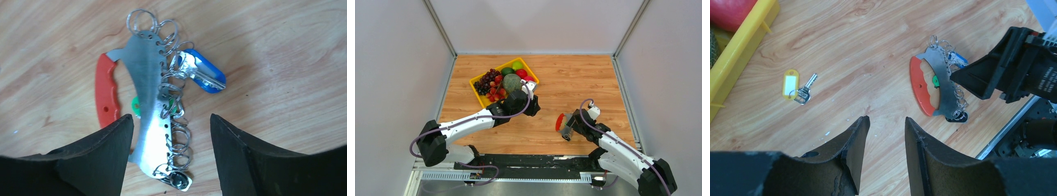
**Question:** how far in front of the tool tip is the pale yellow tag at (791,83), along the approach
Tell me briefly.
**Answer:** Estimated 10.9 cm.

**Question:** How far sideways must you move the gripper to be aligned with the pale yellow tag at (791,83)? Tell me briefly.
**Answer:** I'd say 14.7 cm to the left.

